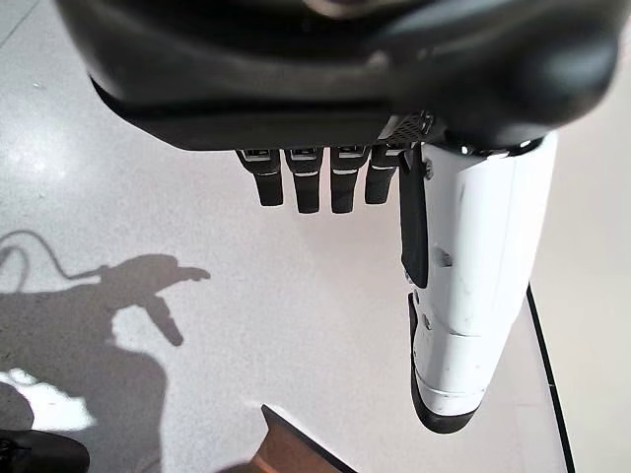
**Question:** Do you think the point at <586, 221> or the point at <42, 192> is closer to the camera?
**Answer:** point at <42, 192>

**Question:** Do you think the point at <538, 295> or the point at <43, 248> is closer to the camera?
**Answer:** point at <43, 248>

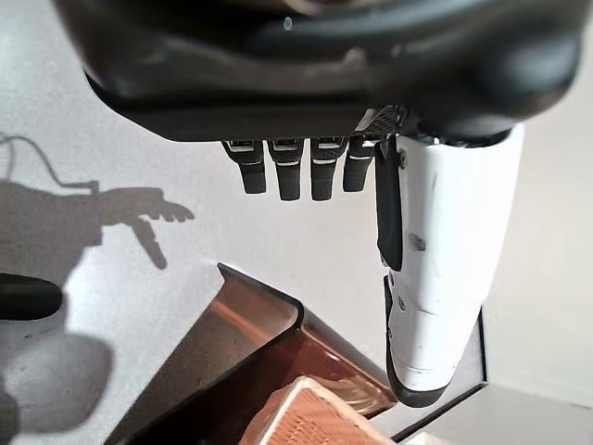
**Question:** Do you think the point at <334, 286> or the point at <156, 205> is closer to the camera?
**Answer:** point at <156, 205>

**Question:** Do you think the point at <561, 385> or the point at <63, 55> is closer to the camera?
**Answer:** point at <63, 55>

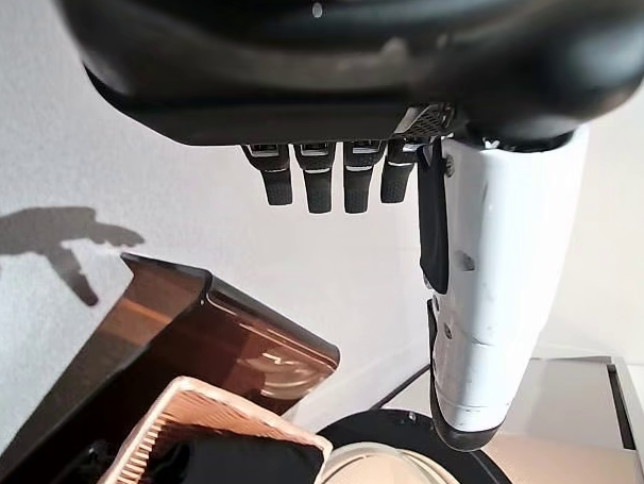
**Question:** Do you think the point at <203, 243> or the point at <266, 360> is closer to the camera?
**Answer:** point at <266, 360>

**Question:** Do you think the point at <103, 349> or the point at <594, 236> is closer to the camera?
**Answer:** point at <103, 349>

